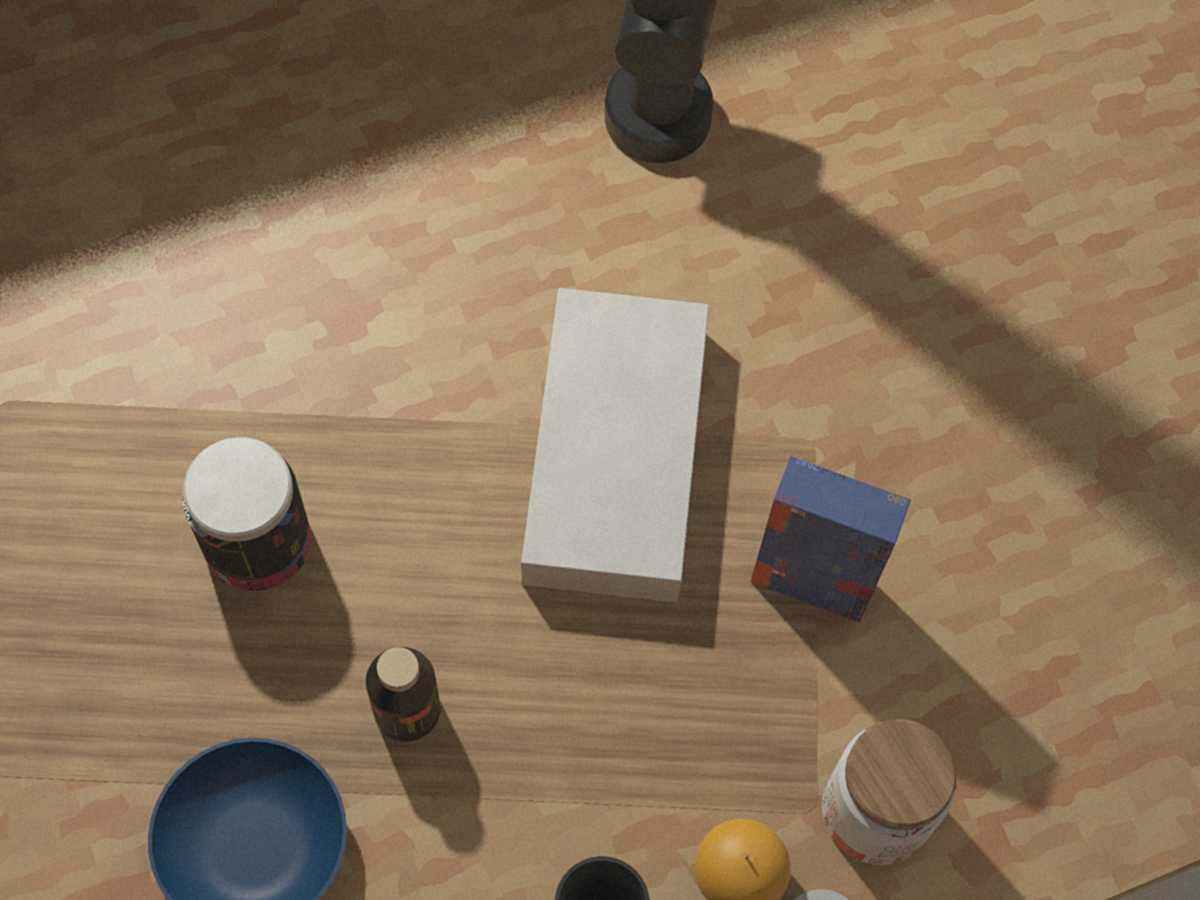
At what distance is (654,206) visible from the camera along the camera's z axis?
1.736 metres

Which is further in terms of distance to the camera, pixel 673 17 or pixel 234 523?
pixel 673 17

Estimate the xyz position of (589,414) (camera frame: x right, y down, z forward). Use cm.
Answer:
(-0.9, -2.9, 159.5)

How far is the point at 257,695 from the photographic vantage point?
1.546 m

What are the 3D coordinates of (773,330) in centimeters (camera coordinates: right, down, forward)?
(15.0, -10.3, 168.9)

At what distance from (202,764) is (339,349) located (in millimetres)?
379

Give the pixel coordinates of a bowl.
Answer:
(247, 825)

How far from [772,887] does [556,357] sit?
464 mm

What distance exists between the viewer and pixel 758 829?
1.456 metres

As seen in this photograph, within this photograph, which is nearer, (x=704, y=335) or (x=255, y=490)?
(x=255, y=490)

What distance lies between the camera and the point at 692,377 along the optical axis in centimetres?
161.1

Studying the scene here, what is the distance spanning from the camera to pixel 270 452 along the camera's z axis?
1.499m

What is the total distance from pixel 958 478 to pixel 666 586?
0.899ft

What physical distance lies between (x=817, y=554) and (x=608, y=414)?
0.218m

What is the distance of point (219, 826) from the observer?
149.9cm

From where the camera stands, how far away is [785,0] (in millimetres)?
1830

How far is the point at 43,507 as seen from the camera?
160.5cm
